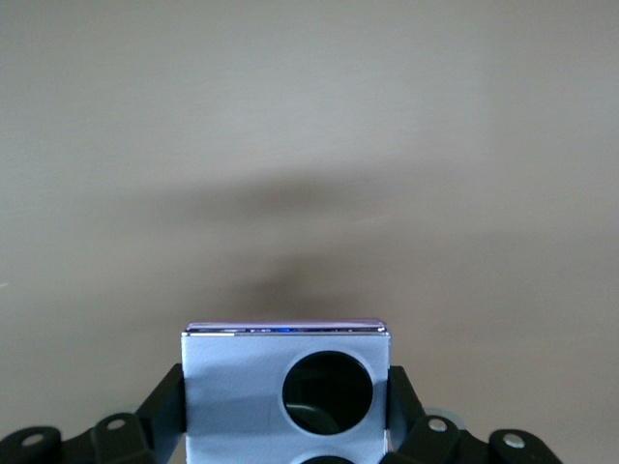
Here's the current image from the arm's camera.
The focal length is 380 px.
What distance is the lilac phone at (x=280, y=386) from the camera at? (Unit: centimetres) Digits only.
13.1
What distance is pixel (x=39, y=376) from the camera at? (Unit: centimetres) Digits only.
29.9
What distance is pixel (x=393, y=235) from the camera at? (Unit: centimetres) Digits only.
28.4
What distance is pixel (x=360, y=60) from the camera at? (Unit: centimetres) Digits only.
25.5
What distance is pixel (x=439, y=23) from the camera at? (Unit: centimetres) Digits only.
25.1
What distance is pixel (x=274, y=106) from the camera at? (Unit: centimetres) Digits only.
25.9
